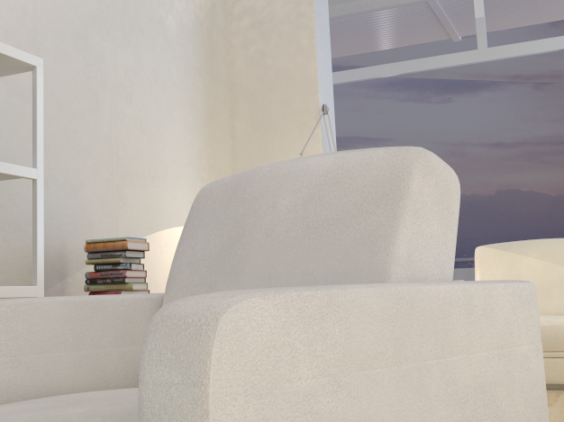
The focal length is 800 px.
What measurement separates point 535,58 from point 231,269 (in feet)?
46.1

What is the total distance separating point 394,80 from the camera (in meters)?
13.2

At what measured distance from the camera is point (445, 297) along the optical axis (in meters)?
1.25

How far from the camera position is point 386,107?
42.9 ft

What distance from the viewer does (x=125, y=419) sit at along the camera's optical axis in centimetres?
120

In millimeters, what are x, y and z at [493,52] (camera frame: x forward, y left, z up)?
(7886, -2036, 1539)

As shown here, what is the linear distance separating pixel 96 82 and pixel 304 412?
12.0ft

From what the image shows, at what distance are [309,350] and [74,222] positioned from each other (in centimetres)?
327

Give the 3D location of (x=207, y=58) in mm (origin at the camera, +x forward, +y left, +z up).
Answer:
(5714, 536, 1101)

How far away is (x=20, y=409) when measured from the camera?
53.2 inches

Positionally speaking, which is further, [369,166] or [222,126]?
[222,126]

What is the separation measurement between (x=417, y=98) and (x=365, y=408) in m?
12.6

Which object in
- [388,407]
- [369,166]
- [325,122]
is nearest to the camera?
[388,407]

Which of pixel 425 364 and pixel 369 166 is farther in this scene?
pixel 369 166

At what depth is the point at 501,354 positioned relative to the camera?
137 centimetres

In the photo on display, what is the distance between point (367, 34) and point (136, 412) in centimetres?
845

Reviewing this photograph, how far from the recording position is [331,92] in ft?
19.8

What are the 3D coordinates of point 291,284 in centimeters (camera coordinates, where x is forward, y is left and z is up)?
(155, -2, -14)

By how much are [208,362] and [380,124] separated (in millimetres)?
12358

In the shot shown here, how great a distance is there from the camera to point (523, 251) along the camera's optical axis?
5.25m

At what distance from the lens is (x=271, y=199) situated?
169 cm

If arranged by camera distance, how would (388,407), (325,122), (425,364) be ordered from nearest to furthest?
(388,407) → (425,364) → (325,122)

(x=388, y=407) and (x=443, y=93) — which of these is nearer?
(x=388, y=407)
